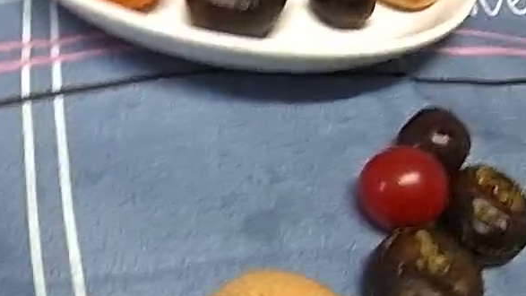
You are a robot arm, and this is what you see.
Find the true width of the dark red round fruit near x=403, y=188. Tell me briefly. 3.3 centimetres, roughly.
